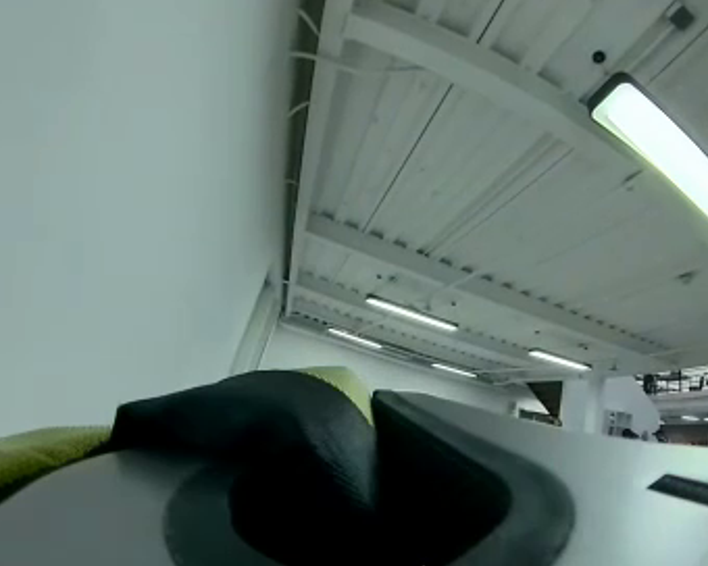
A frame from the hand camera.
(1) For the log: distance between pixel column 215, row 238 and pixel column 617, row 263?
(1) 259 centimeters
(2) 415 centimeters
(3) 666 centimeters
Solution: 1
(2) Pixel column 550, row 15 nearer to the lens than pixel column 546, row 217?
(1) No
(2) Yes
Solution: 2
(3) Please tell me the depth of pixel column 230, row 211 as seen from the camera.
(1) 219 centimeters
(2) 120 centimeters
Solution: 2
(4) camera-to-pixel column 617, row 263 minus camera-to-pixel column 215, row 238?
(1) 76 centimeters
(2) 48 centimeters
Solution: 1
